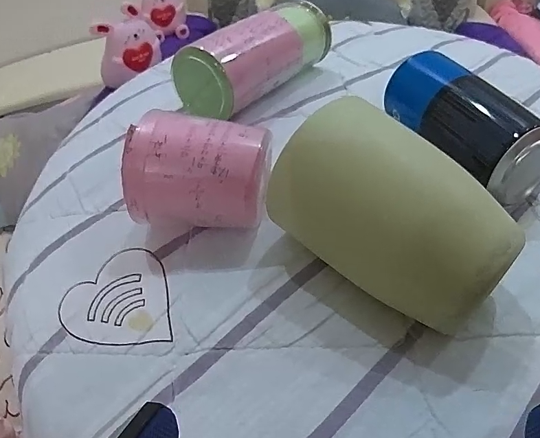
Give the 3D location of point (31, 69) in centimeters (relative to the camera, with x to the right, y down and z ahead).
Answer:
(-80.8, -51.8, 119.6)

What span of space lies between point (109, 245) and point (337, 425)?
160 millimetres

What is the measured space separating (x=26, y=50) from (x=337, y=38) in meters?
1.378

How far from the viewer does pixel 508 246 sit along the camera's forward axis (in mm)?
145

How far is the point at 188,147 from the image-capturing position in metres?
0.203

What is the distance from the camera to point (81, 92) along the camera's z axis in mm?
1006

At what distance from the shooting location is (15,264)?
0.783ft

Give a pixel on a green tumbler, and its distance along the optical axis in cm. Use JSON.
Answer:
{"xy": [393, 218], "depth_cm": 15.9}

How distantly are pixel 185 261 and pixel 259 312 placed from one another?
5.2 cm

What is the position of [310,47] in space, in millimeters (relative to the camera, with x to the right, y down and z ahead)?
(29, -147, 340)

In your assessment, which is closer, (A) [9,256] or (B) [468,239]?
(B) [468,239]

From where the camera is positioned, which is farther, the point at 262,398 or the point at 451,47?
the point at 451,47

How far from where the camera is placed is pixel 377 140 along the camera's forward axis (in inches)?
6.80

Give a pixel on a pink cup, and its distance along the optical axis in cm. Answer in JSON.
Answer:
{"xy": [197, 177], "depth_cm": 20.2}

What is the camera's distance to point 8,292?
0.227 metres

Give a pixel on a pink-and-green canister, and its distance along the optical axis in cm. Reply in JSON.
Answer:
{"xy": [249, 57], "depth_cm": 29.4}

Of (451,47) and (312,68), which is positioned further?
(451,47)

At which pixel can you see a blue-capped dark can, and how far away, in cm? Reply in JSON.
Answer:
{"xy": [468, 122], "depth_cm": 22.5}

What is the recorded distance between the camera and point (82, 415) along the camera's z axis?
165 mm

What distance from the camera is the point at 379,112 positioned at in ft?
0.623

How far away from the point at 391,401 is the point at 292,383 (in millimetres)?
42
